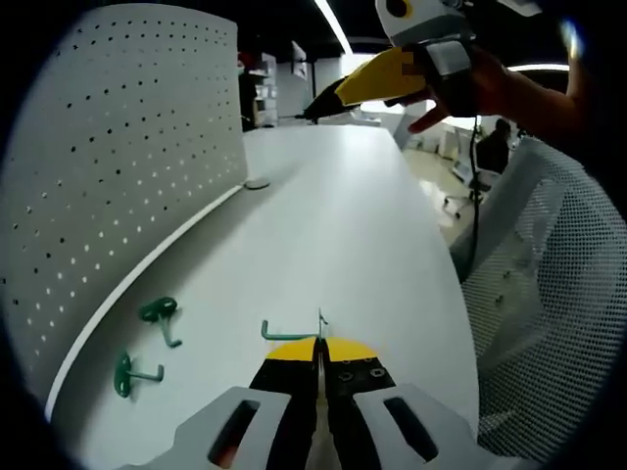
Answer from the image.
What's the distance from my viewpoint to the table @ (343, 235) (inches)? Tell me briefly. The table @ (343, 235) is at a depth of 10 inches.
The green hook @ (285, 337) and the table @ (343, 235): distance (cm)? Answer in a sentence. A straight line from the green hook @ (285, 337) to the table @ (343, 235) would be 15 centimeters long.
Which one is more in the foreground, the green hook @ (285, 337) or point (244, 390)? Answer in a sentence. In the comparison between the green hook @ (285, 337) and point (244, 390), the closer to the camera is point (244, 390).
